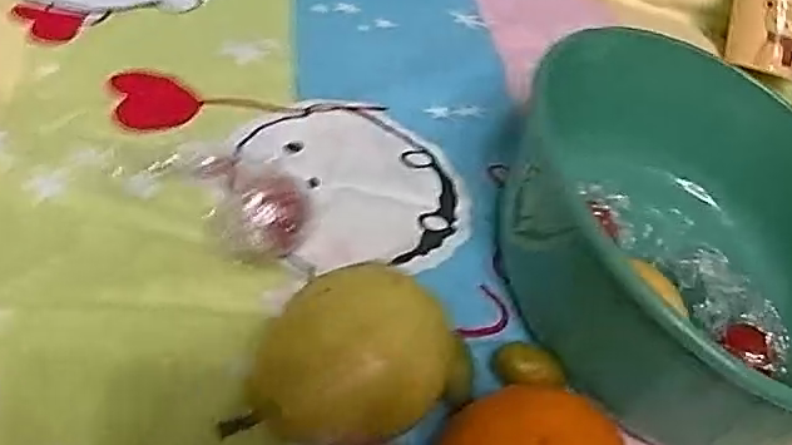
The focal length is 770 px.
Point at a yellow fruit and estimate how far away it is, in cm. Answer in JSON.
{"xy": [361, 351], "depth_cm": 21.8}
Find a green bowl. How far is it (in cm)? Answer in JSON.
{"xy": [632, 113], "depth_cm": 35.5}
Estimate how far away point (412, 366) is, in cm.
22.0
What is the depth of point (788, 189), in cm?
34.3
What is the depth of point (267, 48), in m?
0.368
